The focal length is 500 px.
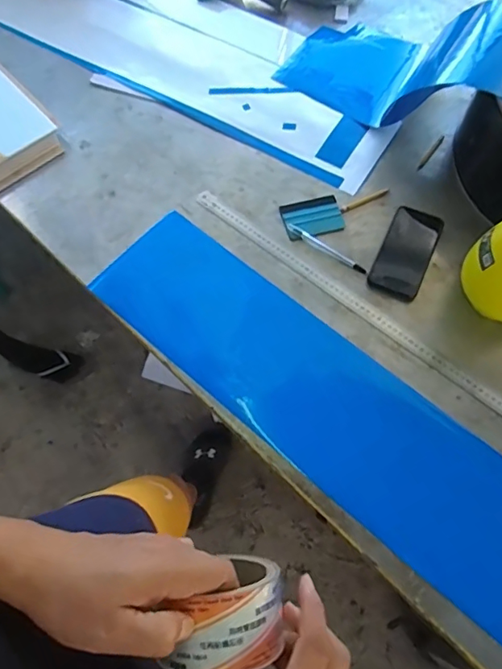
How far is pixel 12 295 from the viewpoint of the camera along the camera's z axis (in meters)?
1.662

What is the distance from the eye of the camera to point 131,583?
12.15 inches

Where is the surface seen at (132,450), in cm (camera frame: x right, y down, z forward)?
(-33.4, 32.7, 141.9)

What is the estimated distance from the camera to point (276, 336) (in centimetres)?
80.7

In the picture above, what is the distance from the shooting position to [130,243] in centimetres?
84.0

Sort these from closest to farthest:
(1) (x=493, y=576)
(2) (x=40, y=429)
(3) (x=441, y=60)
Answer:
1. (1) (x=493, y=576)
2. (3) (x=441, y=60)
3. (2) (x=40, y=429)

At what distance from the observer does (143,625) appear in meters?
0.297

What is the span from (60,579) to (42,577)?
11mm

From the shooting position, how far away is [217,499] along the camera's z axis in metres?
1.359

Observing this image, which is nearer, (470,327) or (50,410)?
(470,327)

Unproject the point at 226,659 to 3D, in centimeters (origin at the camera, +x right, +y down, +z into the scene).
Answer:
(-1.6, 21.2, 32.5)

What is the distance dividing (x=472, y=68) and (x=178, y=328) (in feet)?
2.159

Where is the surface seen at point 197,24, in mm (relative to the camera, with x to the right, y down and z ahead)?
(-112, -642, 1053)

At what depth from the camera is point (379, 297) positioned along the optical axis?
791 millimetres

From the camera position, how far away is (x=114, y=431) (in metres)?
1.440

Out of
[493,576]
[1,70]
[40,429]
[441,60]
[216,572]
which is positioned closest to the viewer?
[216,572]

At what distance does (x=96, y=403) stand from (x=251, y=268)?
0.851 metres

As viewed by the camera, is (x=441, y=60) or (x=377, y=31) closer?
(x=441, y=60)

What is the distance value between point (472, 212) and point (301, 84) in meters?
0.413

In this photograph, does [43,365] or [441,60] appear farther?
[43,365]

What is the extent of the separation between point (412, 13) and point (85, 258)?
0.861 meters

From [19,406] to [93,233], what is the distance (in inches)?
32.56

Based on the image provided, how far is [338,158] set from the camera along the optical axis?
0.906 m
